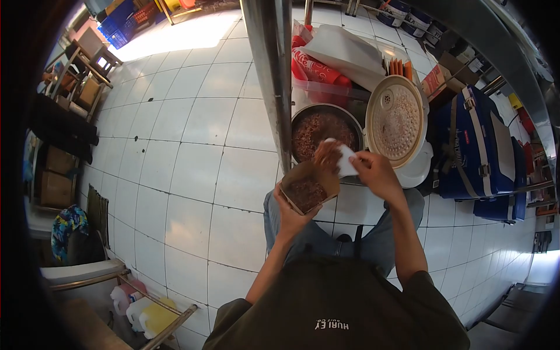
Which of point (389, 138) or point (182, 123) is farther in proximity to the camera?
point (182, 123)

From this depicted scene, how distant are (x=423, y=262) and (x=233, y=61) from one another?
1.416 m

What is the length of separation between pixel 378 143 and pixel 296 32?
1.565ft

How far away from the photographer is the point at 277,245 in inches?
17.49

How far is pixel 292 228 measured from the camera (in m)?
0.439

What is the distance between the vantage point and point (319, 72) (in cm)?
46.0

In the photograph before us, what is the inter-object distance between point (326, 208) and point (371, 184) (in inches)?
20.37

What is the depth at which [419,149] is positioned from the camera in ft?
1.066

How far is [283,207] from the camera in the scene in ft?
1.448

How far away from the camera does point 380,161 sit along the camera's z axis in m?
0.327

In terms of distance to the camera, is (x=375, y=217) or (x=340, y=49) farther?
(x=375, y=217)

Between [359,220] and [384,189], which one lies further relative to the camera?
[359,220]

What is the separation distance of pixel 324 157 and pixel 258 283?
0.355 metres

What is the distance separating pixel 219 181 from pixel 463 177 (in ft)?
3.847

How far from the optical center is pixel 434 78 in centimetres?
68.9

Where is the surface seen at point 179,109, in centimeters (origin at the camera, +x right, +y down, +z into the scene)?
(-78.1, -41.6, 90.9)

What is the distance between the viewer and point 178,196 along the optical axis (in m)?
0.815

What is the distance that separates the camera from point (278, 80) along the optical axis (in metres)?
0.146

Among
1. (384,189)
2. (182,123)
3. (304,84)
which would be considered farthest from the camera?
(182,123)

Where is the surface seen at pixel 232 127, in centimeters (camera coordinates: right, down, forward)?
(-36.2, -25.0, 89.4)

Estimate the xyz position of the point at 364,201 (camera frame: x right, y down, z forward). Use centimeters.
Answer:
(32.9, 14.2, 86.0)

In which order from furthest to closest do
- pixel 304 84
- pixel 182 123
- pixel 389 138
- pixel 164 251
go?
1. pixel 182 123
2. pixel 164 251
3. pixel 304 84
4. pixel 389 138

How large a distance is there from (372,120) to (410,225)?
347 millimetres
